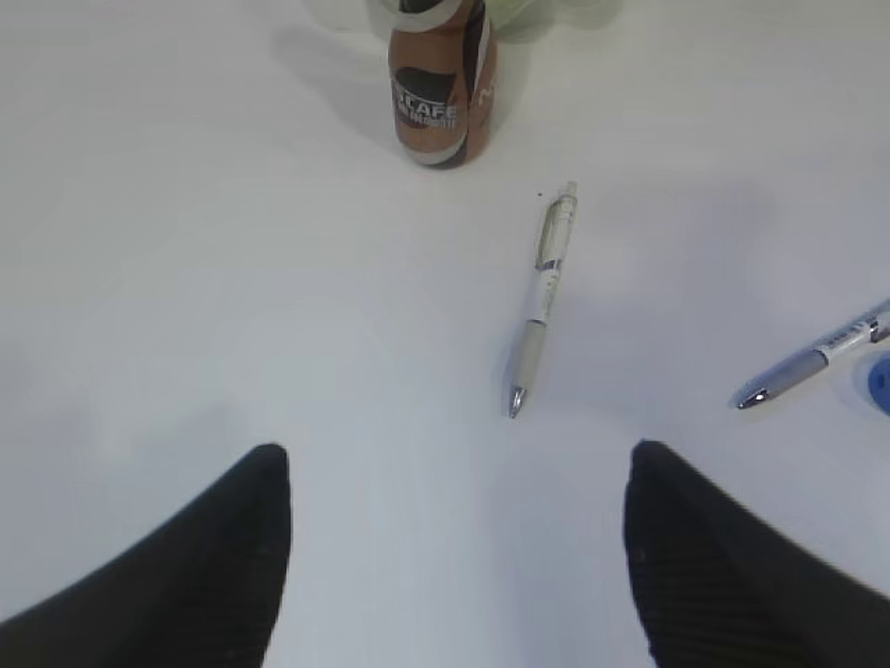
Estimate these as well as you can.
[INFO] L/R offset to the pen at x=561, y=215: Right: 6 centimeters
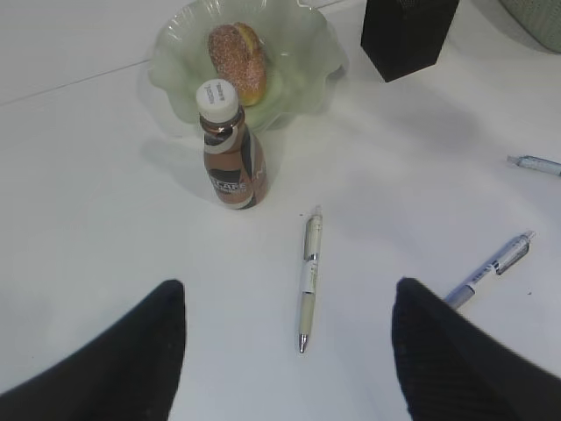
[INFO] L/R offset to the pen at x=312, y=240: Right: 3 centimeters
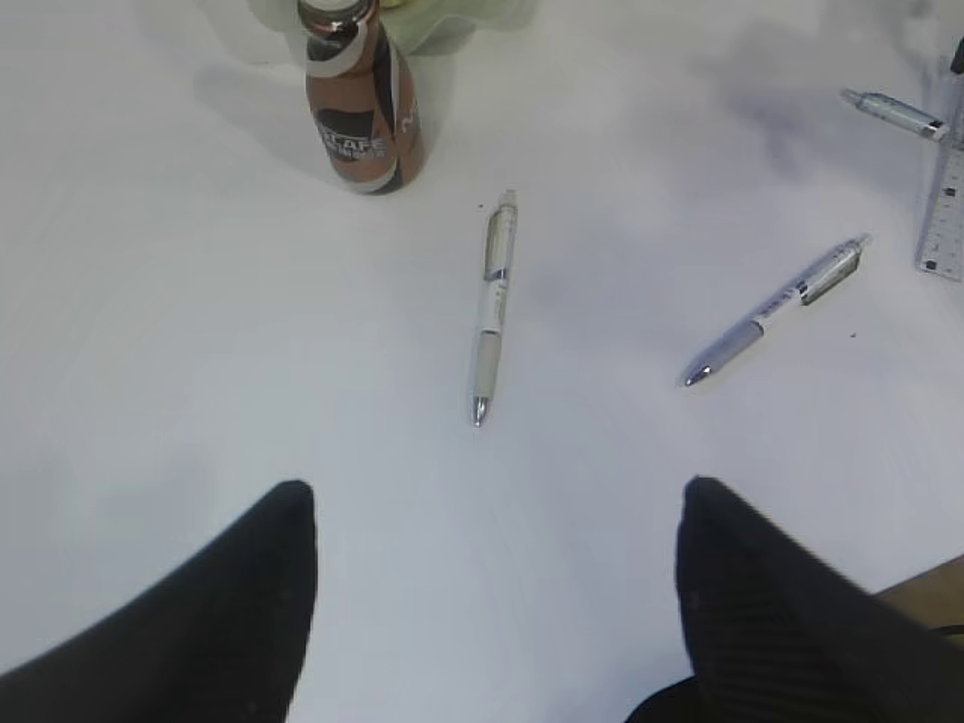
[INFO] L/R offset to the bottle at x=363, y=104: Left: 6 centimeters
